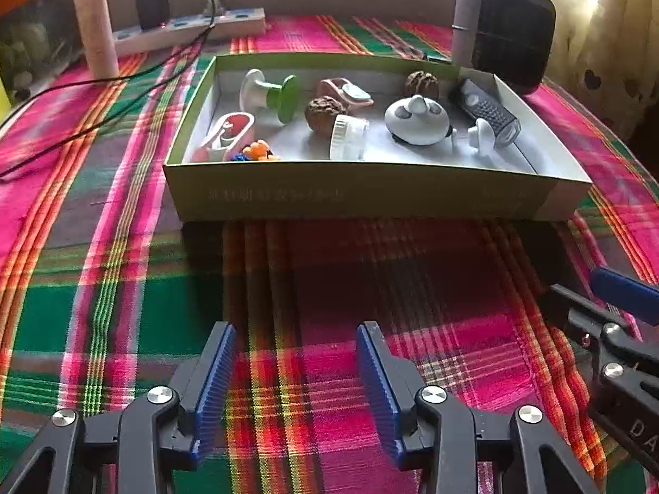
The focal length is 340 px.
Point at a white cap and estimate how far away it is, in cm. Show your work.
Location: (348, 144)
Edge pixels: (331, 136), (366, 141)
Size in the image = sqrt((366 - 331)^2 + (141 - 136)^2) = 35 px
Physical size: about 1.9 cm
Depth = focal length * physical size / size in the image = 340 * 1.9 / 35 = 18.5 cm
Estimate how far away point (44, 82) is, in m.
0.34
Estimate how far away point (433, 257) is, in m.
0.15
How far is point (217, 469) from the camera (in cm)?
9.5
